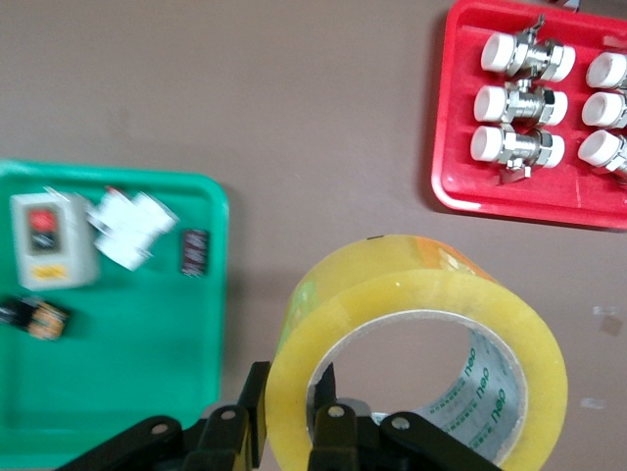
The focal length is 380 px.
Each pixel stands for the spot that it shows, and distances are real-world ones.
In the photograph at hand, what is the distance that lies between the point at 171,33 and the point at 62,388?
0.434m

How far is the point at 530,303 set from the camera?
50.7 centimetres

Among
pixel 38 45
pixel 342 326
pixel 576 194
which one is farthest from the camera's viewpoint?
pixel 576 194

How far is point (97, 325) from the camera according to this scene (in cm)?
44.3

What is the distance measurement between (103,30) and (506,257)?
1.855 feet

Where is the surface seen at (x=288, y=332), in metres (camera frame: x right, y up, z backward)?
(-0.010, -0.033, -0.135)

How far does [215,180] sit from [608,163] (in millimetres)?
490

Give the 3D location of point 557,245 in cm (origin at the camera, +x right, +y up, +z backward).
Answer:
(32.6, -0.8, -50.8)

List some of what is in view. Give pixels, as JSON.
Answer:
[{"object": "tape", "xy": [392, 324]}]

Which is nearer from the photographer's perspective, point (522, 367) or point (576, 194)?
point (522, 367)

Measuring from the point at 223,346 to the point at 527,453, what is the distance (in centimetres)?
37.5

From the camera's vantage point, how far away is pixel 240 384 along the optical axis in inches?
18.30

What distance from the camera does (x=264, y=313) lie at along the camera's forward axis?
46.5 cm

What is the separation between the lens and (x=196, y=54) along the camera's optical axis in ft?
1.460

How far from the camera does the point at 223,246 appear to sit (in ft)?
1.416

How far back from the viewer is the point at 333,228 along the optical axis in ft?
1.548

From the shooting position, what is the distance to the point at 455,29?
45.6 centimetres

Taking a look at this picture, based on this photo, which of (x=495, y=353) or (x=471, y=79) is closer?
(x=495, y=353)
